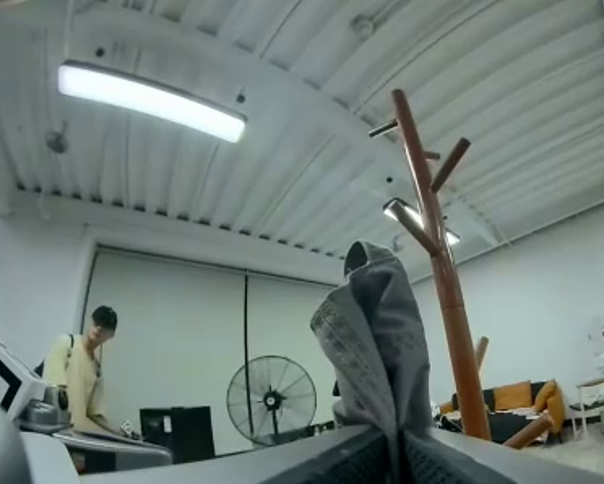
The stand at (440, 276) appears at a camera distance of 0.9 ft.
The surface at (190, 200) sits 10.6 ft from the camera.
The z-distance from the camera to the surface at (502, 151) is 7.0 ft.
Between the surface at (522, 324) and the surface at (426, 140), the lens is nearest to the surface at (426, 140).
